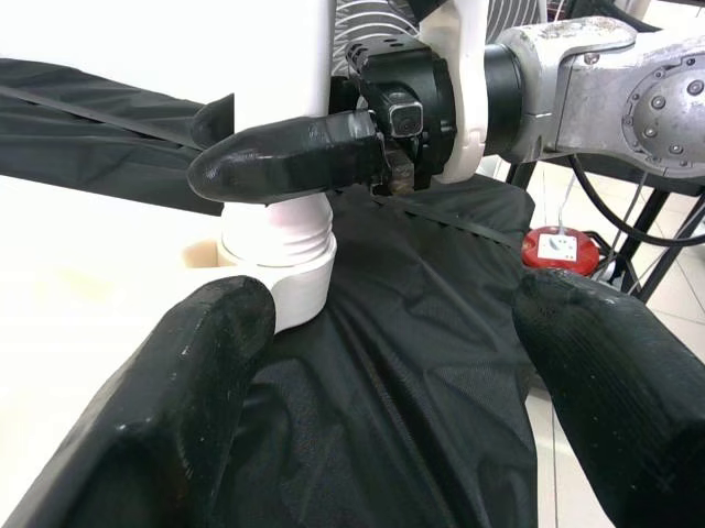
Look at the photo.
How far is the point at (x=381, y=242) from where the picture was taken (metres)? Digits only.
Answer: 0.288
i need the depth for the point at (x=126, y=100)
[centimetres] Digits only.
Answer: 44.6
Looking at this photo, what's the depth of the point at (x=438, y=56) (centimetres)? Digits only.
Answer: 16.7
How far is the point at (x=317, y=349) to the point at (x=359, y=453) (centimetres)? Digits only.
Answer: 5.3
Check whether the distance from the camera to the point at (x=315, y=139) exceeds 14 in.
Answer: nope
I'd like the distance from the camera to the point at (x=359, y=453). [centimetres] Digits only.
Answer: 16.5
